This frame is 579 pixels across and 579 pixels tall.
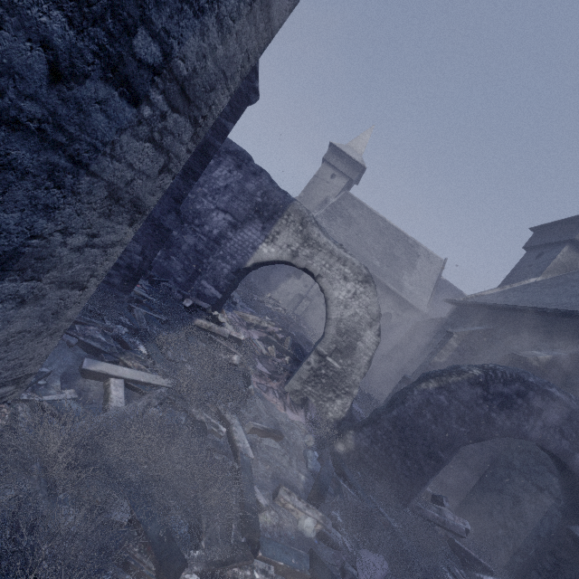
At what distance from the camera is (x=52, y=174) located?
1644mm

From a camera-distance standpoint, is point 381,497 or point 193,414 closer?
point 193,414

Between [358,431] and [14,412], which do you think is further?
[358,431]

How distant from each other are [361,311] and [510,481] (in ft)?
20.4

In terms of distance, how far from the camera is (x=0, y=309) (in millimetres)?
1931

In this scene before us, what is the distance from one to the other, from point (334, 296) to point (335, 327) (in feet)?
2.69

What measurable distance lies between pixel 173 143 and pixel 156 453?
9.15 ft

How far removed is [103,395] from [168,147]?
304 cm

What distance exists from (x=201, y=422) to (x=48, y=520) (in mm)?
2086

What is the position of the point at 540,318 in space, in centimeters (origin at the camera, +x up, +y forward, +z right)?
(-110, 1082, 938)

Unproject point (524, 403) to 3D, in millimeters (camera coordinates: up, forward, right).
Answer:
(-2302, 5824, 4723)

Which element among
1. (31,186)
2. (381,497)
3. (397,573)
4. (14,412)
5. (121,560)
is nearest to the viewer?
(31,186)

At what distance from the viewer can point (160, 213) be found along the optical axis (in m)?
5.59

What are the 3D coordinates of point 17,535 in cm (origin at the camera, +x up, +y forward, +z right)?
(-155, 183, -172)

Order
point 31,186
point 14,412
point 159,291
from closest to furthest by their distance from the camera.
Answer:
point 31,186 → point 14,412 → point 159,291

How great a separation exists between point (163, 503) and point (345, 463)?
13.9ft

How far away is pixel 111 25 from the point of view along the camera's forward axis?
142 centimetres

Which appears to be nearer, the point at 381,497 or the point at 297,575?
the point at 297,575

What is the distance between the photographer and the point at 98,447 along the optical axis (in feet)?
8.52

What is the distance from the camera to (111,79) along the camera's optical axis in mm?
1580

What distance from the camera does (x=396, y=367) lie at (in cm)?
1767

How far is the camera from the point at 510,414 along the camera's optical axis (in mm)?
5836

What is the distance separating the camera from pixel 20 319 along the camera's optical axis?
213 centimetres
